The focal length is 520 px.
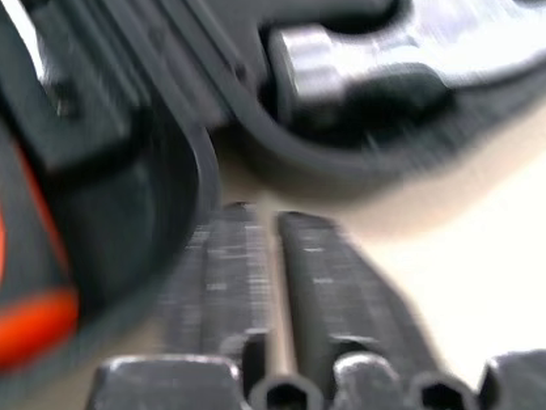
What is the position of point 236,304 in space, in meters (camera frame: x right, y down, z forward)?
(-0.005, 0.014, 0.071)

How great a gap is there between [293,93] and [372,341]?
71 millimetres

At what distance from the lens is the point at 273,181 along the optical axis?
135 millimetres

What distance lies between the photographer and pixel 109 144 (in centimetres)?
12.0

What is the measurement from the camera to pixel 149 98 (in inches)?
4.74

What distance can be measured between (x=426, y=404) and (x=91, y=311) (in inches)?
3.36

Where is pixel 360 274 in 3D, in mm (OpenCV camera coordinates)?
(14, 11, 83)

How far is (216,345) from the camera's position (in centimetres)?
6.6

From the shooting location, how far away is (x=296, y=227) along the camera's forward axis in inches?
4.20

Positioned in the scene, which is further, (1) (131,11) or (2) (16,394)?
(1) (131,11)

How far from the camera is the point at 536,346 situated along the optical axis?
0.424ft

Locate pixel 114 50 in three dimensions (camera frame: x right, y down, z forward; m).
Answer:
(-0.039, -0.038, 0.124)

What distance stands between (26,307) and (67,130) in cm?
4.2

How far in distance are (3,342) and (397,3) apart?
12.7cm

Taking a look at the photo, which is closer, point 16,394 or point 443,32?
point 16,394

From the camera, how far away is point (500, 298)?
0.133m

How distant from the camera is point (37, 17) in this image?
12.9 cm

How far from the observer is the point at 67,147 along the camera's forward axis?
11.8cm

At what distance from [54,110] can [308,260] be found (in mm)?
74
